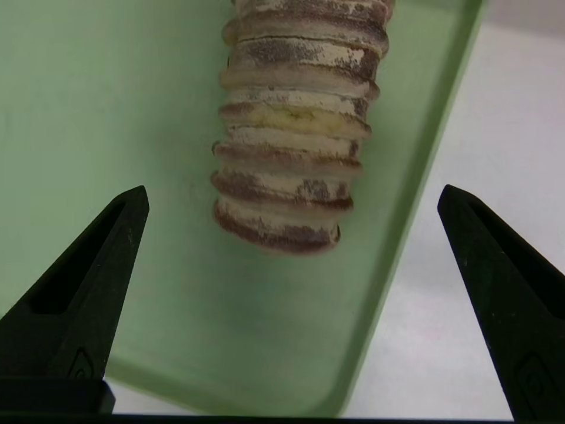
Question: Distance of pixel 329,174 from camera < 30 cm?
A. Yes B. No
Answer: A. Yes

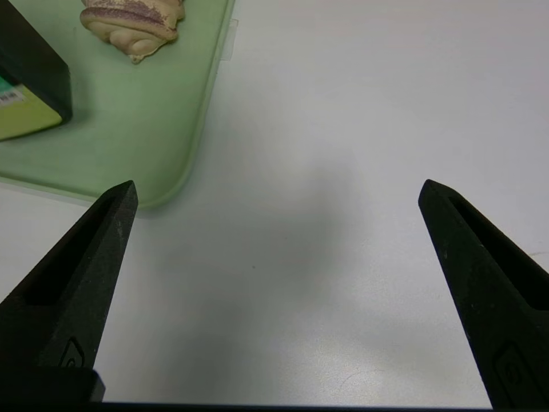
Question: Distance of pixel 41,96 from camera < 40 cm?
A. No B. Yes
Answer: B. Yes

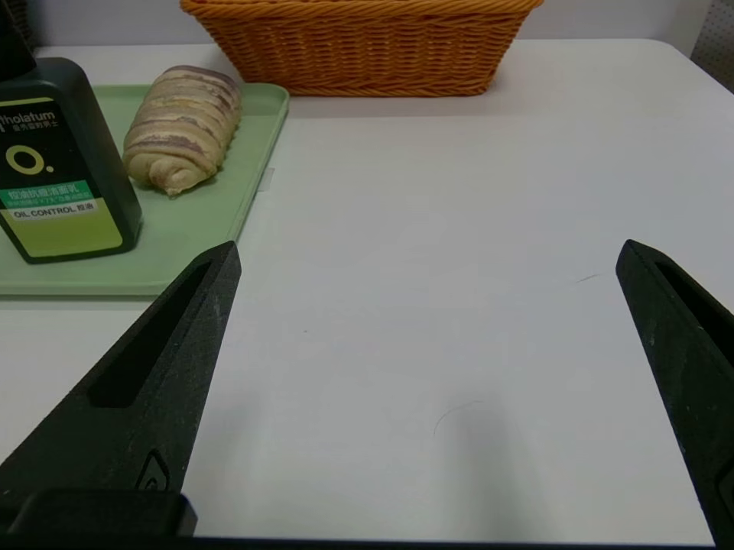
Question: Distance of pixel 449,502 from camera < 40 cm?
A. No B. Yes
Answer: B. Yes

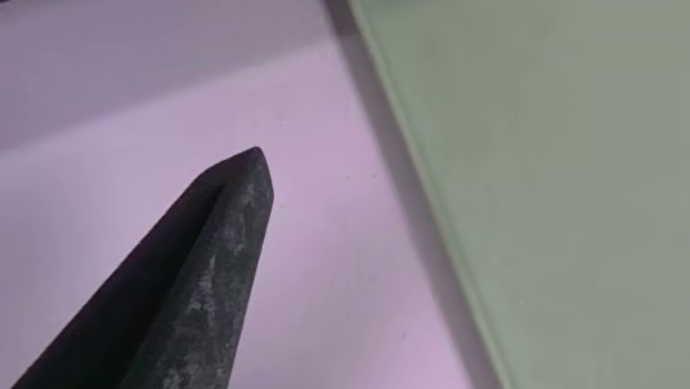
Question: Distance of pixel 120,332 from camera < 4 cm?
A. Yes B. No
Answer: B. No

